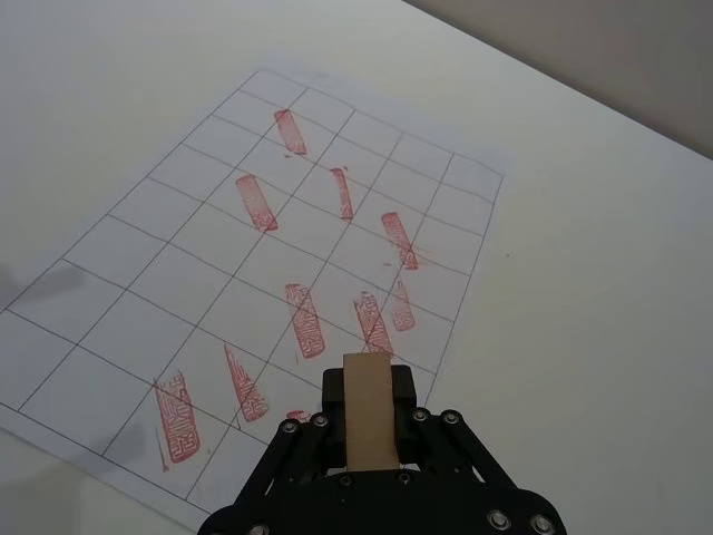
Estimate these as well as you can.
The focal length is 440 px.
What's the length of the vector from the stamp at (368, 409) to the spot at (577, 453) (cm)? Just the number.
12.7
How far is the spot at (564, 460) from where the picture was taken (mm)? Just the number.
212
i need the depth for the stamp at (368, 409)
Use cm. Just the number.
15.9
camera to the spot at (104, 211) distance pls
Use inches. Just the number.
9.3
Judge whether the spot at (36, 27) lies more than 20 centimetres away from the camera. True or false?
True
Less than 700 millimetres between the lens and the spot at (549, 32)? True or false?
True
